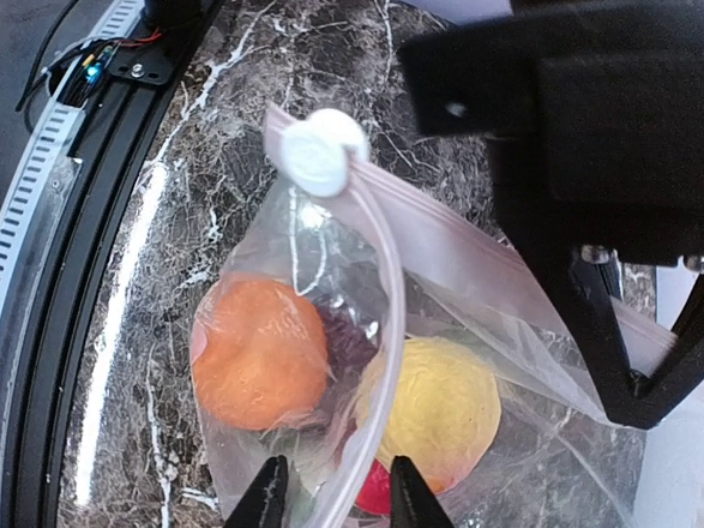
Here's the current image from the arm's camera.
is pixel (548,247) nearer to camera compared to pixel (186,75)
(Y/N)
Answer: Y
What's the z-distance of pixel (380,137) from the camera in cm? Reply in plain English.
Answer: The distance from the camera to pixel (380,137) is 41.9 centimeters.
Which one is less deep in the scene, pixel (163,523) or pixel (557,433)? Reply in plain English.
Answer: Of pixel (163,523) and pixel (557,433), nearest the camera position is pixel (163,523).
